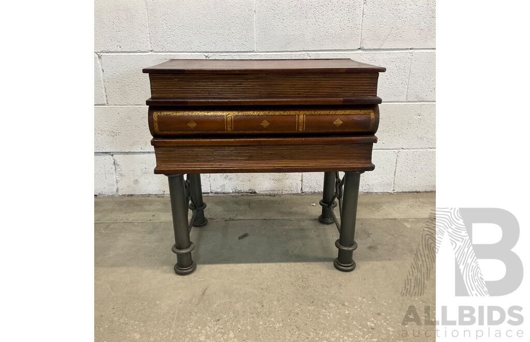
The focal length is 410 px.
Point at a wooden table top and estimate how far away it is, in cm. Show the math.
Position in the image: (261, 67)
Edge pixels: (145, 69), (384, 69)
Apparent size = 384 - 145 = 239 px
Real size ~ 63.5 cm
Depth = focal length * real size / apparent size = 410 * 63.5 / 239 = 108.9 cm
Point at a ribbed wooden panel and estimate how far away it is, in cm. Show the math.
Position in the image: (263, 85)
Edge pixels: (152, 85), (376, 85)
Apparent size = 376 - 152 = 224 px
Real size ~ 56.8 cm
Depth = focal length * real size / apparent size = 410 * 56.8 / 224 = 104.0 cm
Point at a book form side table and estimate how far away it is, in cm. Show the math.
Position in the image: (264, 131)
Edge pixels: (151, 133), (376, 129)
Apparent size = sqrt((376 - 151)**2 + (133 - 129)**2) = 225 px
Real size ~ 58.1 cm
Depth = focal length * real size / apparent size = 410 * 58.1 / 225 = 105.9 cm
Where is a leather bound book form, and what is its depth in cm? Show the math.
Position in the image: (262, 120)
Edge pixels: (149, 120), (378, 118)
Apparent size = sqrt((378 - 149)**2 + (120 - 118)**2) = 229 px
Real size ~ 58.7 cm
Depth = focal length * real size / apparent size = 410 * 58.7 / 229 = 105.1 cm
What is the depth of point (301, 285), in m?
1.159
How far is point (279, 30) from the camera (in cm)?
156.5
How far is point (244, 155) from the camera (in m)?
1.080
